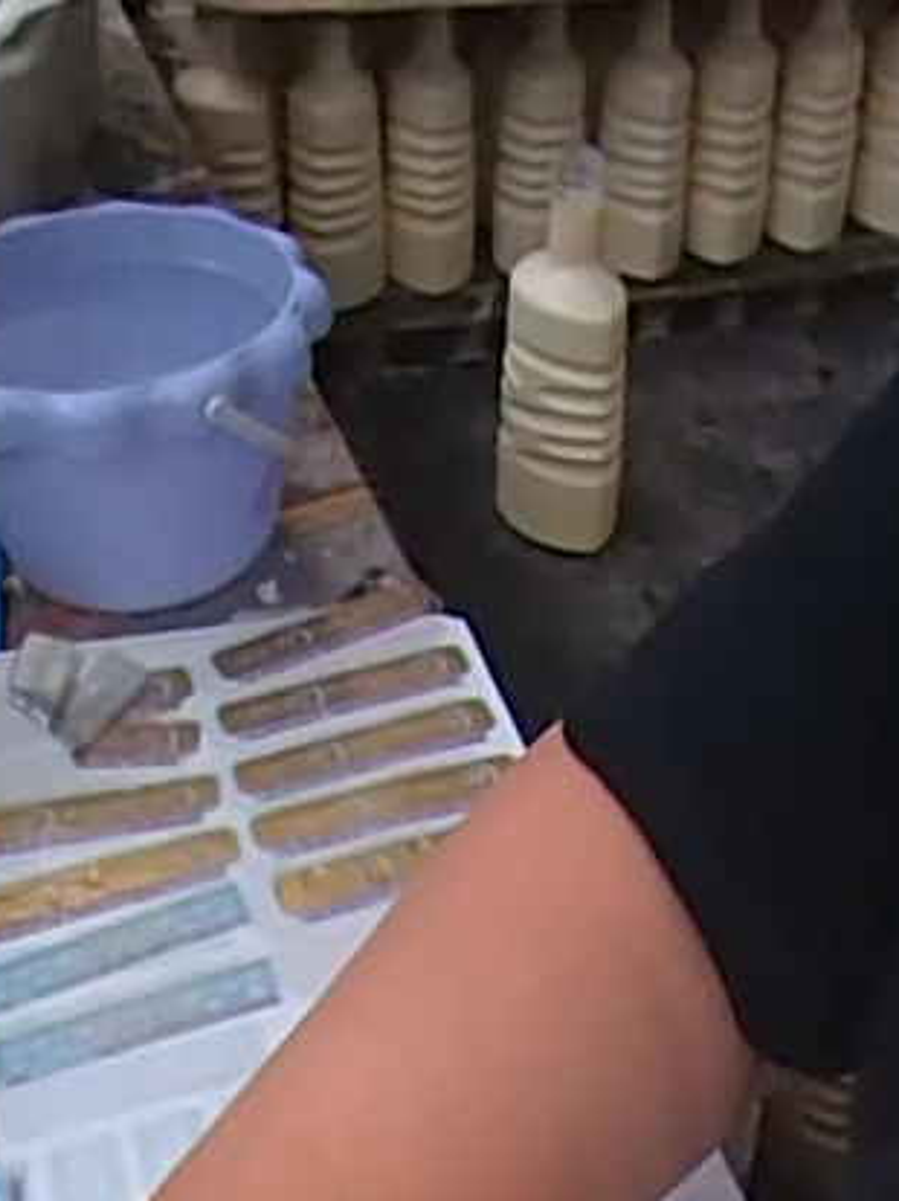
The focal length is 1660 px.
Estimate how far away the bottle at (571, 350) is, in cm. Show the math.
Edges: (582, 146), (566, 554)
Physical size ≈ 26.6 cm
Size in pixels = sqrt((582 - 566)^2 + (554 - 146)^2) = 408 px
Depth = focal length * physical size / size in pixels = 1660 * 26.6 / 408 = 108.2 cm
